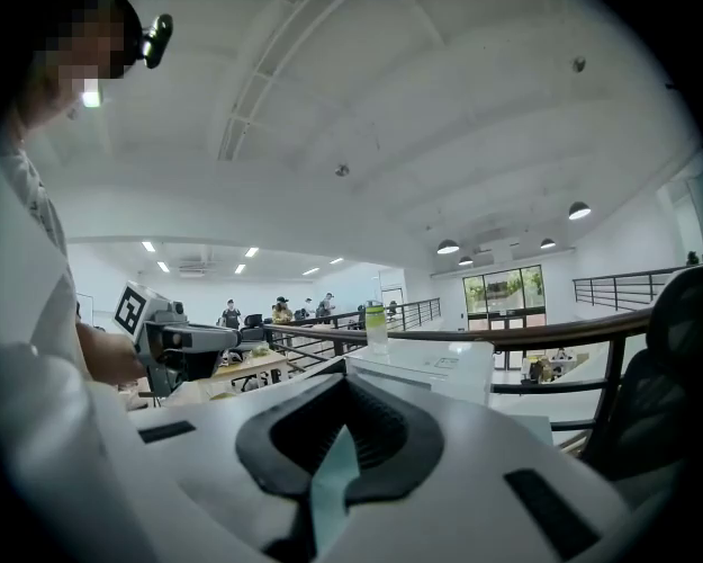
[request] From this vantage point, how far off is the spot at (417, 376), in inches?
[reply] 13.9
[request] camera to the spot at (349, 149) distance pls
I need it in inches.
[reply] 91.4
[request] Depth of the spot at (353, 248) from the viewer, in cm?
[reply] 346.2
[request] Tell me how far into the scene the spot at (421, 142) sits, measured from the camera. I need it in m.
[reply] 2.279
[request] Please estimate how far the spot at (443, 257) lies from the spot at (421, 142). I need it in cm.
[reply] 485.7
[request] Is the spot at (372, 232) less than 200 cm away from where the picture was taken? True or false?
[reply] false
